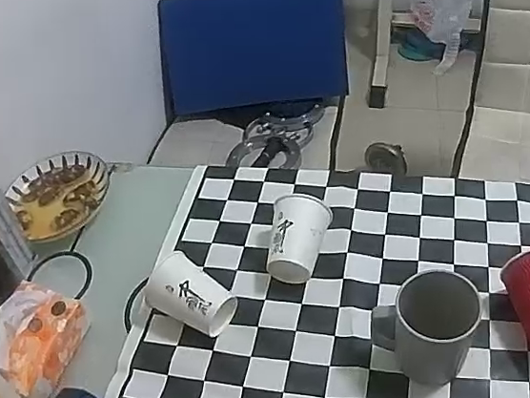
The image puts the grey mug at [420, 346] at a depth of 551 millimetres.
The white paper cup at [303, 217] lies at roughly 701 millimetres from the camera.
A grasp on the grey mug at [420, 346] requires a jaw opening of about 109 millimetres.
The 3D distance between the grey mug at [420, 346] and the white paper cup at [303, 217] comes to 230 millimetres.
